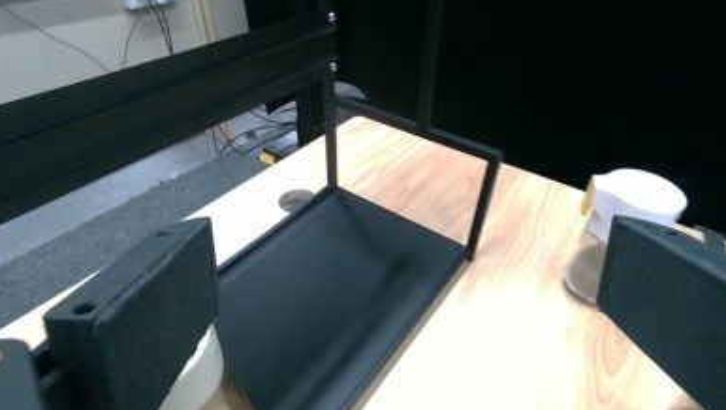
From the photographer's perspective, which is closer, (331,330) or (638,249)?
(638,249)

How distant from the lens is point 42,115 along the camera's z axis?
0.250 m

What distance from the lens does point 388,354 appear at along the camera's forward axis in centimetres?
35.6

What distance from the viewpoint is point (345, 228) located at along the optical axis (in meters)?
0.487

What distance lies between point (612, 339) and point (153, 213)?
1.489m

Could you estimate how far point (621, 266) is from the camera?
0.299ft

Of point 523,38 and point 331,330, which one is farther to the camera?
point 523,38

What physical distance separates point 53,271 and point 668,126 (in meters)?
1.615

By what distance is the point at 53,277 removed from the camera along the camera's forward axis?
1.226 m

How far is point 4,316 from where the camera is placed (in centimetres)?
110.9

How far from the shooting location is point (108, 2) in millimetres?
1247

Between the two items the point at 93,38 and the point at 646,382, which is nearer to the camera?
the point at 646,382

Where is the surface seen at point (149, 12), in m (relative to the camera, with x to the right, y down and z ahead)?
(-0.706, -0.638, 1.348)

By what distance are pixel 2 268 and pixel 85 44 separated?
2.402 ft

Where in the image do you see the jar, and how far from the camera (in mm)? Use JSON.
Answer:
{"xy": [194, 384], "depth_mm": 200}

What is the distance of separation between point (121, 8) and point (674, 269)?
5.205ft

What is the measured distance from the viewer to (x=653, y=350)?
8.4cm

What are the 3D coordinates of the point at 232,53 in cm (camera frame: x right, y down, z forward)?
(-10.7, -12.4, 33.5)
